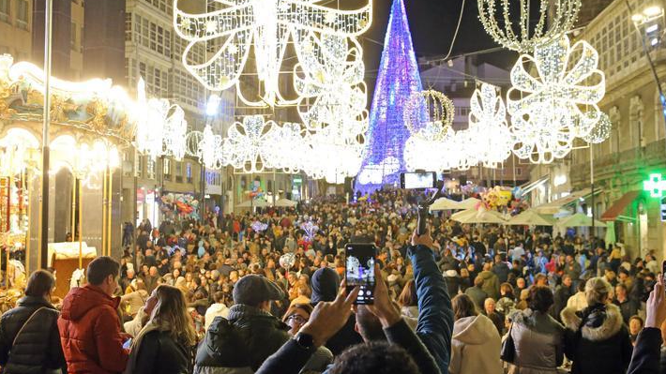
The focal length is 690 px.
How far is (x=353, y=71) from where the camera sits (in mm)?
17988

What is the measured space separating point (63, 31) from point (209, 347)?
1436cm

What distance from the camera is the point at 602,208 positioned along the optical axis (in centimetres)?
3562

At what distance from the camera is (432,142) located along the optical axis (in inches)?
993

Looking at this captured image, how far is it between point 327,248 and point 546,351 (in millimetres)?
16217

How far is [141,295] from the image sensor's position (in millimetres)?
10724

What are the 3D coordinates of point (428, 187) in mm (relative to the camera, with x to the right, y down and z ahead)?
(713, 0, 5194)

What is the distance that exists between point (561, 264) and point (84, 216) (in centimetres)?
1185

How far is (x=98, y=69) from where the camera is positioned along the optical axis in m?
16.5

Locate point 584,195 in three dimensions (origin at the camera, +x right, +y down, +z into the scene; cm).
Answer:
(1220, 41, 3361)

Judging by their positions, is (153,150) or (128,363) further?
(153,150)

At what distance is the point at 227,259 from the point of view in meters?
18.3

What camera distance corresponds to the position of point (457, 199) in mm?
51598

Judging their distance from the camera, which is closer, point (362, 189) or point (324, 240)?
point (324, 240)

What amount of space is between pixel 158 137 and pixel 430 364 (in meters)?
17.4

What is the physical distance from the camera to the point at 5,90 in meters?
10.3

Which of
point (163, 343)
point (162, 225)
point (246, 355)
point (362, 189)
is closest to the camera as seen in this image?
point (246, 355)

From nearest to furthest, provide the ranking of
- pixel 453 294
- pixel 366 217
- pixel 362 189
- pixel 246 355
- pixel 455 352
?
1. pixel 246 355
2. pixel 455 352
3. pixel 453 294
4. pixel 366 217
5. pixel 362 189

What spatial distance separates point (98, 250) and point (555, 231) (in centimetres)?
3233

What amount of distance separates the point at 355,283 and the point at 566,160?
4169 centimetres

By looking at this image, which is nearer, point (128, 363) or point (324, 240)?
point (128, 363)

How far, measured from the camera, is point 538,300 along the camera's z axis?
5.97 m

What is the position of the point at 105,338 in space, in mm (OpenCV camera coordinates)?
(-1702, 1136, 5220)
